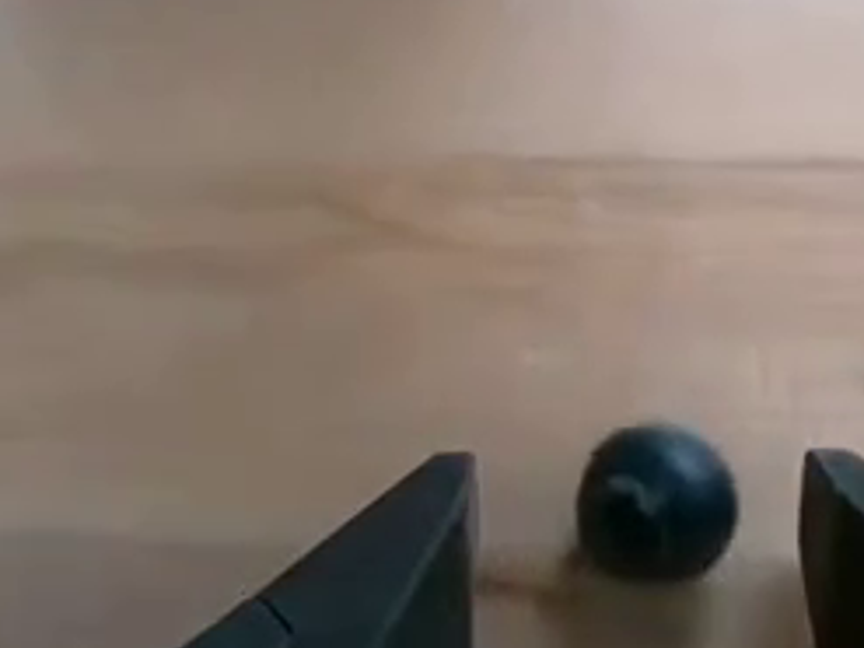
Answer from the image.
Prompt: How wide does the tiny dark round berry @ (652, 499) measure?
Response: 1.5cm

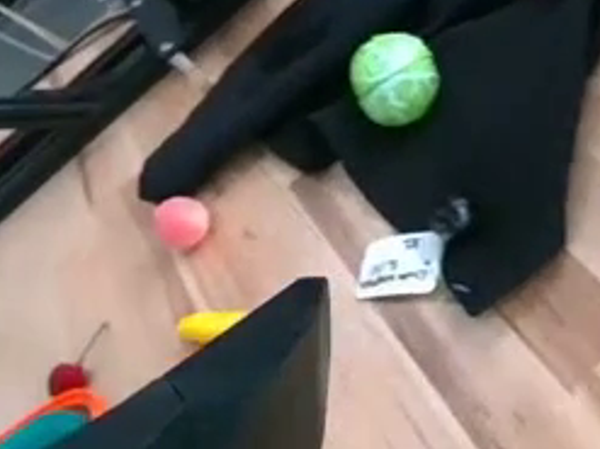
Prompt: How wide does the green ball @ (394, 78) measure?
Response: 5.0cm

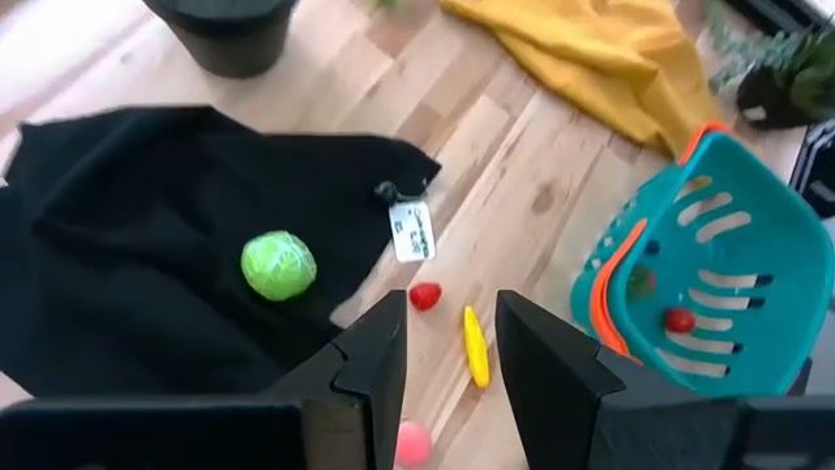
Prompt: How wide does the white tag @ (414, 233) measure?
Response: 3.5cm

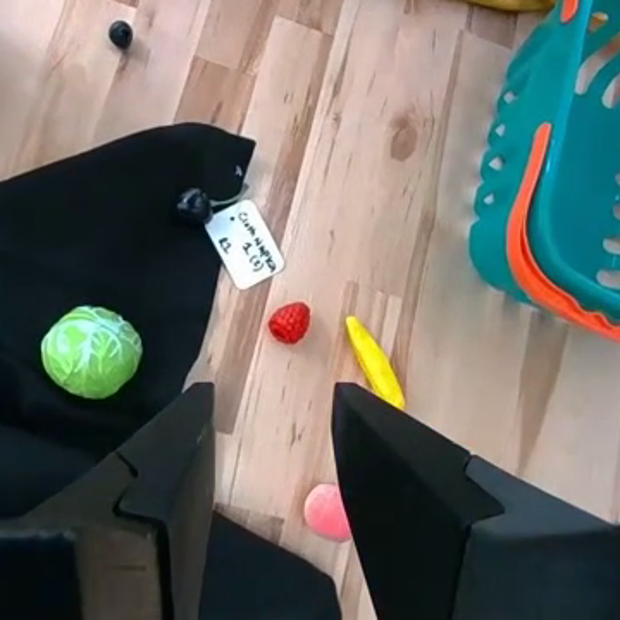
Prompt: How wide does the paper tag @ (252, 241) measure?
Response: 3.3cm

